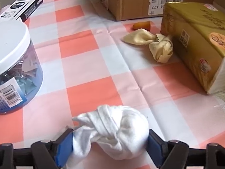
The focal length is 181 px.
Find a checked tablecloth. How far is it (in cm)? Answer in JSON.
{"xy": [87, 63], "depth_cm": 23.6}
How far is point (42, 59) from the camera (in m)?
0.245
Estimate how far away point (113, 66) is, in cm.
23.0
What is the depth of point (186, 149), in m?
0.091
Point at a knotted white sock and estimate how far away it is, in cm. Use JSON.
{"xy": [115, 133], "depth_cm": 13.2}
